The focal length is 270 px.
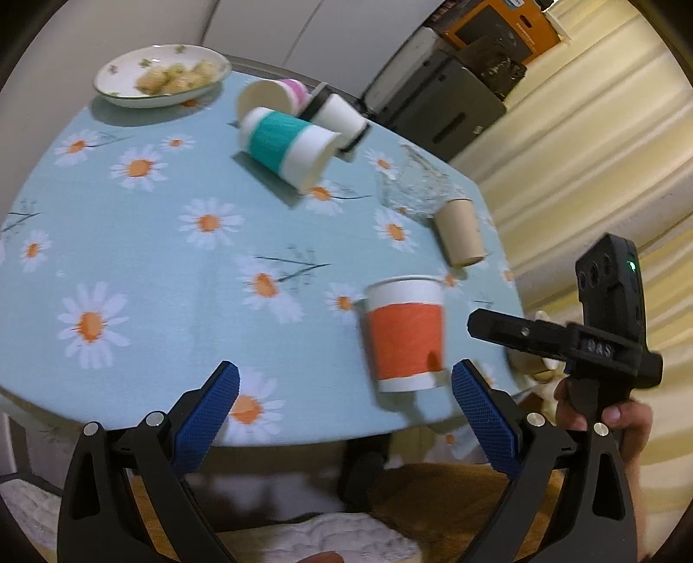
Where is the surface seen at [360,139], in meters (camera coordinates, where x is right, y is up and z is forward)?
(0.016, 0.199, 0.312)

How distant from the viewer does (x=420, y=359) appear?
0.20 meters

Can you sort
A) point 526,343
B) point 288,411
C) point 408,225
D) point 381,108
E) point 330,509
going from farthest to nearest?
point 381,108, point 330,509, point 408,225, point 288,411, point 526,343

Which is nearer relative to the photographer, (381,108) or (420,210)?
(420,210)

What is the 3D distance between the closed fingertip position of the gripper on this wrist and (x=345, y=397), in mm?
97

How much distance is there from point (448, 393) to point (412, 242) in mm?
196

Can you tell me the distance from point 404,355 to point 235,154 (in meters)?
0.26

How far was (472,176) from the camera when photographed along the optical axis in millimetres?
1111

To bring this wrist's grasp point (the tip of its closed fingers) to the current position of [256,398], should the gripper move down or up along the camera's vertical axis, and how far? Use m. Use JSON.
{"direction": "down", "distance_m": 0.044}

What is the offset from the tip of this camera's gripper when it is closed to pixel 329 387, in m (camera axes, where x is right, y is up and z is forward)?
(-0.015, -0.045, 0.078)

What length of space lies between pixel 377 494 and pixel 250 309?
0.46 m

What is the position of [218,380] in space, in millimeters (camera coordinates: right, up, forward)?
(-50, -35, 90)

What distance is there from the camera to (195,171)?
0.21 metres

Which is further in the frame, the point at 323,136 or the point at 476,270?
the point at 476,270

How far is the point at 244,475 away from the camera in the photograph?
0.45 meters

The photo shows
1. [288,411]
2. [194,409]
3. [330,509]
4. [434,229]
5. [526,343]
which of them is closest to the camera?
[194,409]

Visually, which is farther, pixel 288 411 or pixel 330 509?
pixel 330 509

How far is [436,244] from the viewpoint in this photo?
373mm

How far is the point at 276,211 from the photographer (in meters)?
0.25

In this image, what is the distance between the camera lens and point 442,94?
0.86 meters

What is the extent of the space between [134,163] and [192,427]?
25.9 cm

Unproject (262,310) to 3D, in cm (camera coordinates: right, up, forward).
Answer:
(-6.8, -1.6, 20.5)

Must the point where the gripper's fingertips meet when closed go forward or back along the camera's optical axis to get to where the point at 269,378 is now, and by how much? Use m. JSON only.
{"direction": "forward", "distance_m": 0.056}

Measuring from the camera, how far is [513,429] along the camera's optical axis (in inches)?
2.48

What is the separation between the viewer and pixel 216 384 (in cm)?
8.8

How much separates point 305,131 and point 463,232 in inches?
9.51

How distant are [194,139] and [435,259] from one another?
0.34 meters
